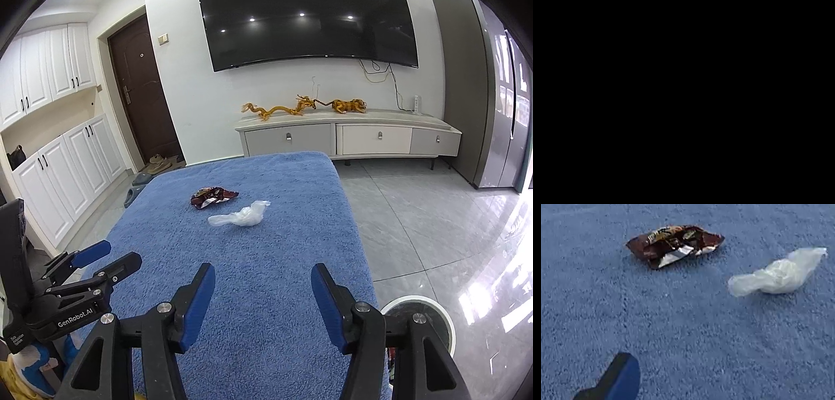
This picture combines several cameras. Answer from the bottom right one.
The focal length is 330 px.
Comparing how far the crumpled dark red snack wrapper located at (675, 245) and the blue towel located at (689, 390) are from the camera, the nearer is the blue towel.
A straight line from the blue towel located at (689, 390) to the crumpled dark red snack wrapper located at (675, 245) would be 17.0cm long.
